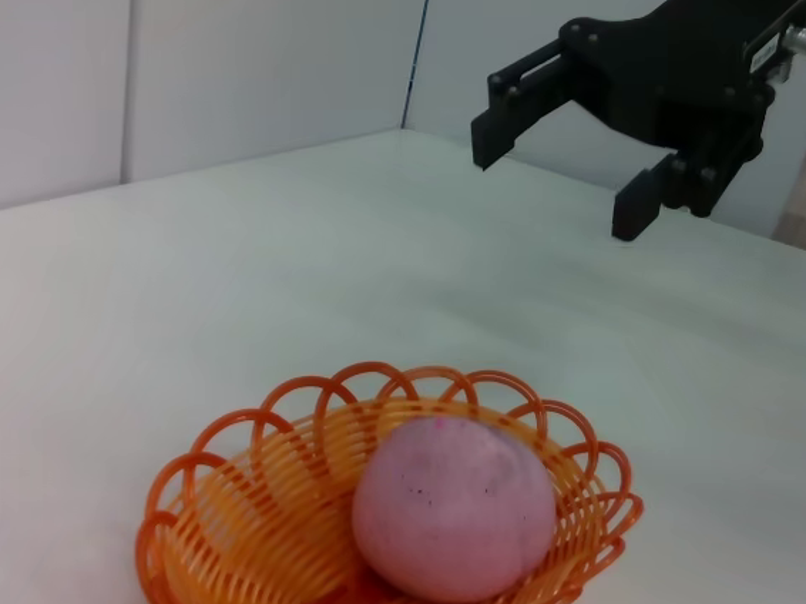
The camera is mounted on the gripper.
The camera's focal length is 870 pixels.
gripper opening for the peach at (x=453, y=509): 6.2 centimeters
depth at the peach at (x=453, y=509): 24.7 centimeters
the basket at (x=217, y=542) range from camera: 25.0 centimeters
